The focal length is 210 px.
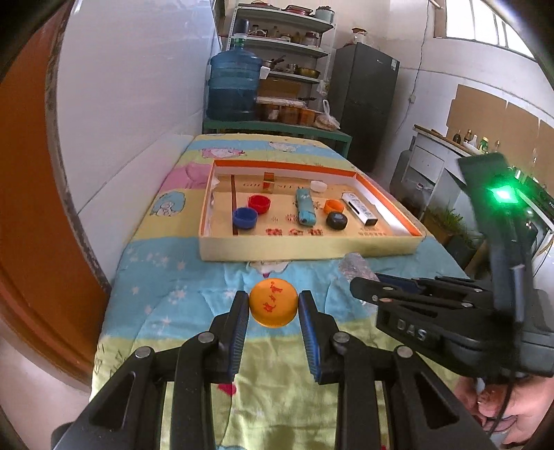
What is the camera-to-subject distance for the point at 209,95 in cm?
84.6

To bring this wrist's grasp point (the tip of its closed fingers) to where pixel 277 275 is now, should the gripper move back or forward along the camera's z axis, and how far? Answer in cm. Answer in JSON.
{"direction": "forward", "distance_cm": 7.7}

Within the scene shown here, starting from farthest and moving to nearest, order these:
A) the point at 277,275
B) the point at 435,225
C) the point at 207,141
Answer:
1. the point at 435,225
2. the point at 207,141
3. the point at 277,275

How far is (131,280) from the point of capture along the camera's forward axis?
6.89 inches

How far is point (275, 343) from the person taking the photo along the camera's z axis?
0.155 meters

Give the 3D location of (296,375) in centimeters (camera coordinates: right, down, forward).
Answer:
(1.7, 10.0, 13.6)

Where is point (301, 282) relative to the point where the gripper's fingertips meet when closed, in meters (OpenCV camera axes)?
(0.027, 0.006, 0.077)

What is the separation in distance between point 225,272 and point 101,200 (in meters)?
0.152

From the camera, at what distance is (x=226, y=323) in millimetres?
85

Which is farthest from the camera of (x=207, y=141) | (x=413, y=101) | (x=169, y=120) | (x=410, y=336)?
(x=413, y=101)

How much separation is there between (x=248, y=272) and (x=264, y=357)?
0.086 m

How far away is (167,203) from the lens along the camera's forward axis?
0.284 meters

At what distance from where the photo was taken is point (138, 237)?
0.221 metres

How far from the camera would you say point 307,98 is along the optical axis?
1.778 m

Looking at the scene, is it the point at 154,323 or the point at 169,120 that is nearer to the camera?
the point at 154,323

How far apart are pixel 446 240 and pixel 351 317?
1.327 m

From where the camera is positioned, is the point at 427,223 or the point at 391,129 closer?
the point at 427,223

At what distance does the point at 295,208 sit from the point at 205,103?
924mm

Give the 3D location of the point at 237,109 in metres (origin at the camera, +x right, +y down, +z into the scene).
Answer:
(-0.188, -0.667, 0.913)

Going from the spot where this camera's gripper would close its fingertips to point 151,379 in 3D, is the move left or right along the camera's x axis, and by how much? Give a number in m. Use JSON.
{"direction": "left", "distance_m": 0.041}

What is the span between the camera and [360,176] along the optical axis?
41.0cm

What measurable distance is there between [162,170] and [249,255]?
28.4cm

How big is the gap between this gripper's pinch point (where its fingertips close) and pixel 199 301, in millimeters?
80

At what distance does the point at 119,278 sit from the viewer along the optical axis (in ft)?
0.570

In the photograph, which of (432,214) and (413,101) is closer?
(432,214)

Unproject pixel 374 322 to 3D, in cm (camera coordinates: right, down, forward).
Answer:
(9.7, 7.8, 18.0)

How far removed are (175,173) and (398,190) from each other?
1.632m
